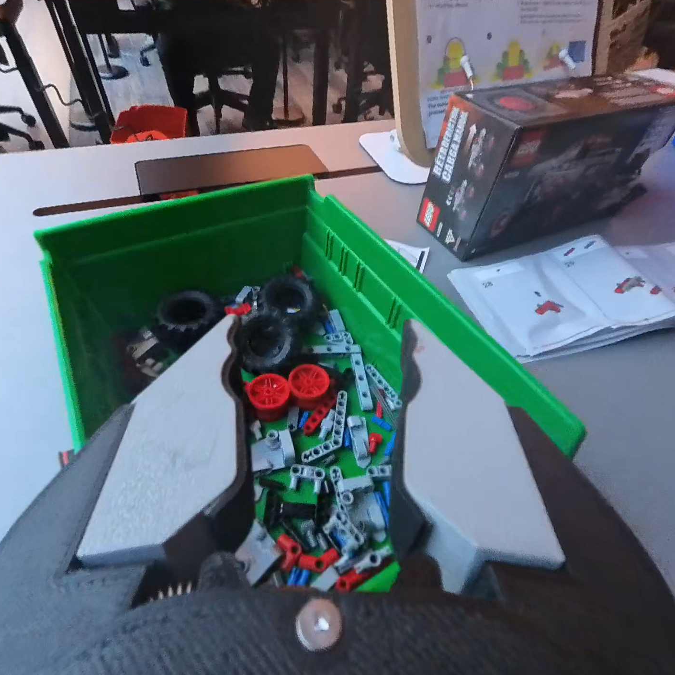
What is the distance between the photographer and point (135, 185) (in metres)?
0.498

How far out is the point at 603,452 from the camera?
29.8 cm

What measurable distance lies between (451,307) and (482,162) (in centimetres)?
21.7

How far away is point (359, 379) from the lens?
1.014 ft

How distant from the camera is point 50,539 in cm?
6.0

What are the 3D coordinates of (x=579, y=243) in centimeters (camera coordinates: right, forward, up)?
(26.6, 44.4, 10.3)

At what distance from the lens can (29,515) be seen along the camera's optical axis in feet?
0.208

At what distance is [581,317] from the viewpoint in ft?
1.269

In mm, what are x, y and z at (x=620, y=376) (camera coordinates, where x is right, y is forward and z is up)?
(250, 352, -36)

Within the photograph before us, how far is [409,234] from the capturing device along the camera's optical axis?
47.5cm

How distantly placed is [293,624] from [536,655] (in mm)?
30

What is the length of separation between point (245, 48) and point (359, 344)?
2.152 meters

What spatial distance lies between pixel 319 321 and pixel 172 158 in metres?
0.383

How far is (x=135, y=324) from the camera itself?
32.8 cm

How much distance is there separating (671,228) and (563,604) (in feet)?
2.143

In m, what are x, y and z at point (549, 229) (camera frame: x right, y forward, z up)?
(0.255, 0.483, 0.129)

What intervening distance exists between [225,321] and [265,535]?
0.532 ft

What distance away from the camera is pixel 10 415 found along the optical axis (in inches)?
10.78
